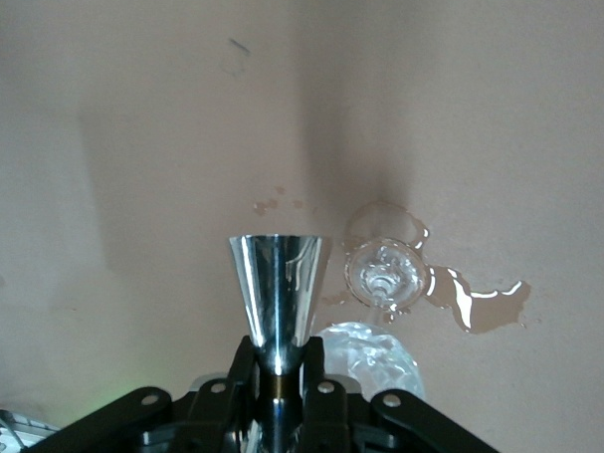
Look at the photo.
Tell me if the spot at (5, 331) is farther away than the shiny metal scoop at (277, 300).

Yes

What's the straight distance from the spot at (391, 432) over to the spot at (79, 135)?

39.6 centimeters

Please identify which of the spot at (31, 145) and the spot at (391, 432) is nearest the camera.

The spot at (391, 432)

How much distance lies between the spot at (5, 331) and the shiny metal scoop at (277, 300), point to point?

60.7 centimeters

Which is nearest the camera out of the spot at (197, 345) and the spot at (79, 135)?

The spot at (79, 135)

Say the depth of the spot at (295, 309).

13.2 centimeters

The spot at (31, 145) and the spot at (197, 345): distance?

27.8 centimeters

